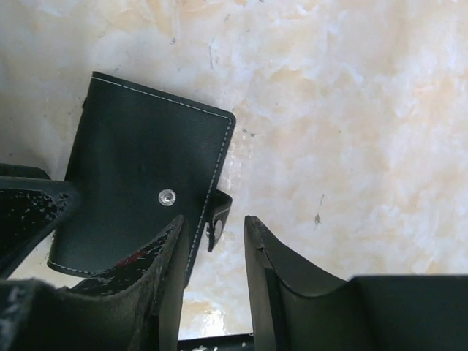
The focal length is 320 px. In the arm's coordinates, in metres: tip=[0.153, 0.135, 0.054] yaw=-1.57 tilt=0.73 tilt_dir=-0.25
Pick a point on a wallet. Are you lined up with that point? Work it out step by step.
Wallet: at (151, 142)
Going straight down, the gripper lands at: (207, 205)
Gap right in the image ≈ -0.030 m
Gap up in the image ≈ 0.034 m
Image right, in the arm's axes = (cos(yaw), sin(yaw)) = (cos(-1.57), sin(-1.57)) = (0.001, -1.000)
Image up, in the arm's axes = (-sin(yaw), cos(yaw)) = (1.000, 0.001)
Move = gap right · image right + gap up · image up = -0.030 · (0.001, -1.000) + 0.034 · (1.000, 0.001) = (0.034, 0.030) m
Goal = tip + move = (0.153, 0.135) + (0.034, 0.030) = (0.187, 0.165) m
Distance to move = √(0.034² + 0.030²) = 0.045 m
Lined up (within 0.02 m)? 0.045 ≥ 0.02, so no
